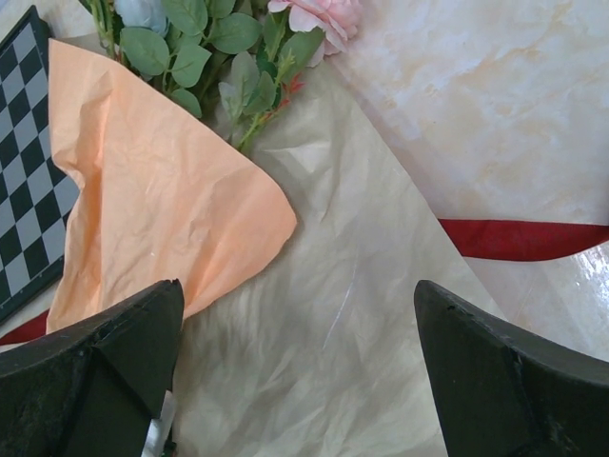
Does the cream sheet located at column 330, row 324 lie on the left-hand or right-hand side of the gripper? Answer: right
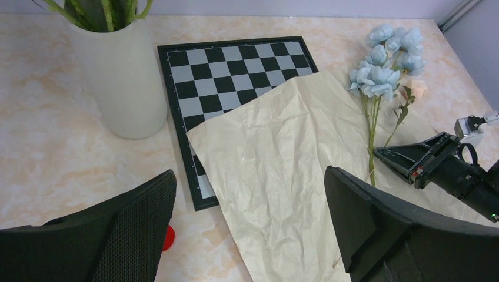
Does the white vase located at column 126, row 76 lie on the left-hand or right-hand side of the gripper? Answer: left
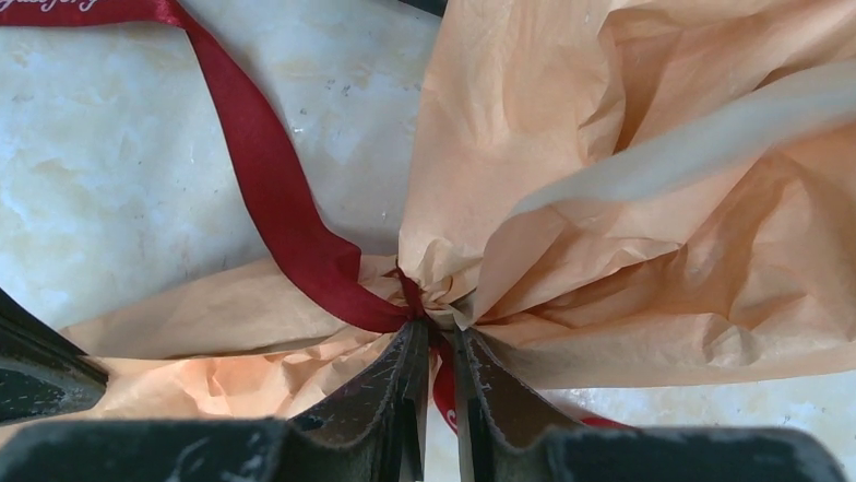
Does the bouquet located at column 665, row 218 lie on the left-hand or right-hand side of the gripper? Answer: right
